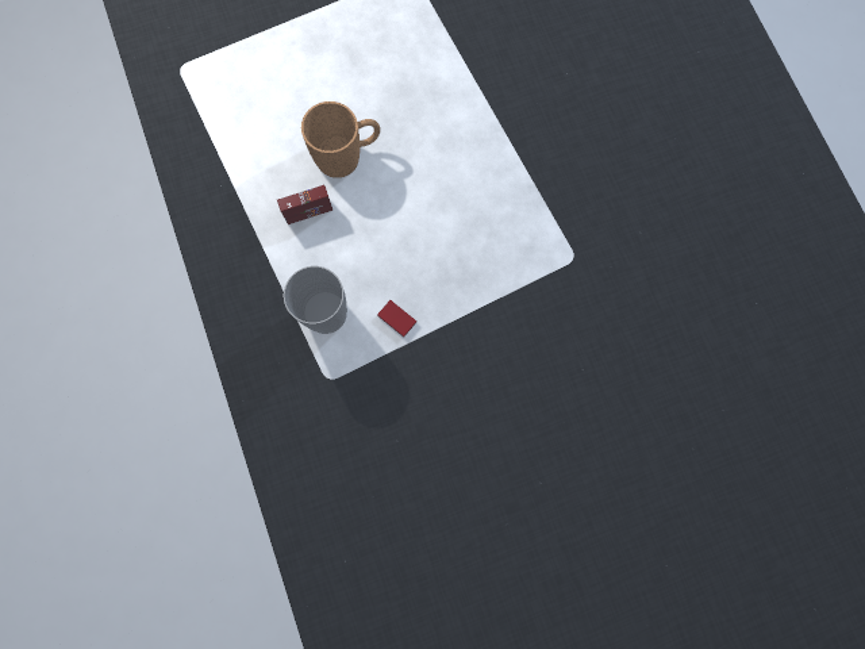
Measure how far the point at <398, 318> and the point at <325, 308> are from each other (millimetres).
110mm
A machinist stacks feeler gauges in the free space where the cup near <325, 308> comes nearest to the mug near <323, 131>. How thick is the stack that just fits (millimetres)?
174mm
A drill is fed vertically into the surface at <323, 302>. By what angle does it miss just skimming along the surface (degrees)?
90°
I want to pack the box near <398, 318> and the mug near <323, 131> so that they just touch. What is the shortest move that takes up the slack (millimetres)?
212mm
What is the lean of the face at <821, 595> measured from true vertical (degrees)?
90°
